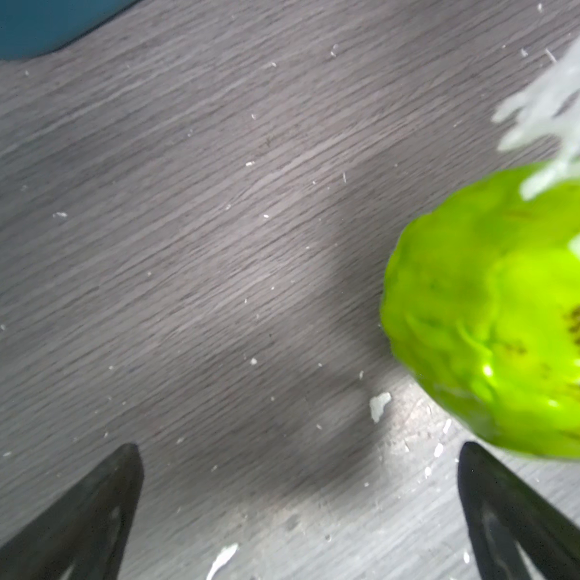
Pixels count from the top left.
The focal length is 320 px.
[request] can u tell if the apple located at 523,322 is left or right of gripper
[reply] right
[request] I'd like the distance from the camera to the apple located at 523,322.
[reply] approx. 5.9 centimetres
